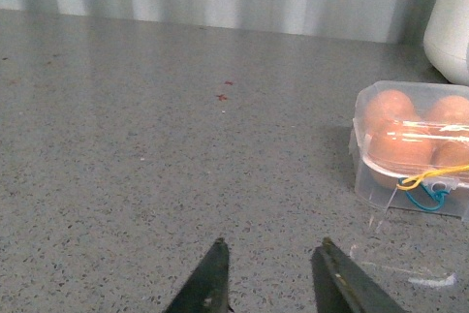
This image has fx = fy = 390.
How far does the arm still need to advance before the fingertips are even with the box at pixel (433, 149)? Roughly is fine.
Roughly 6 in.
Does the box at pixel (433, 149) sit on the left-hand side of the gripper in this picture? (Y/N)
N.
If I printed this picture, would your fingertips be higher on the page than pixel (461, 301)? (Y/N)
Y.
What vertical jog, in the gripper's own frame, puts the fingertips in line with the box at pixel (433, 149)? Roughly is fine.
2 in down.
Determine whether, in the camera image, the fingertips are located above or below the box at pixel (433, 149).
Below.
